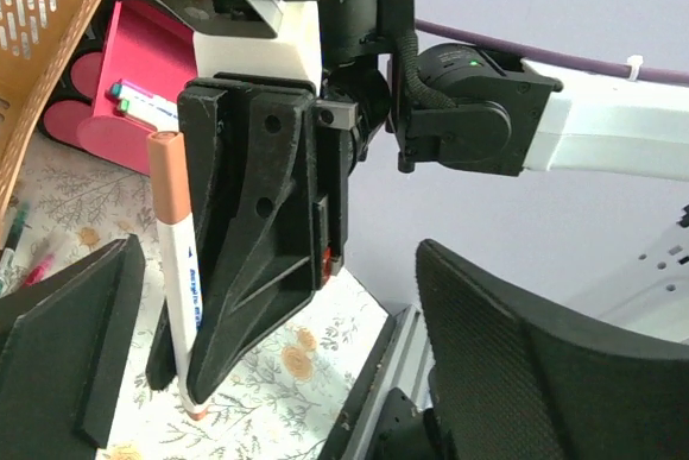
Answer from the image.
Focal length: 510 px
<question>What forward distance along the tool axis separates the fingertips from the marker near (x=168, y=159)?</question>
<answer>3.1 cm</answer>
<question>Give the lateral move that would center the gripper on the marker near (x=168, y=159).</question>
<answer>3.6 cm left</answer>
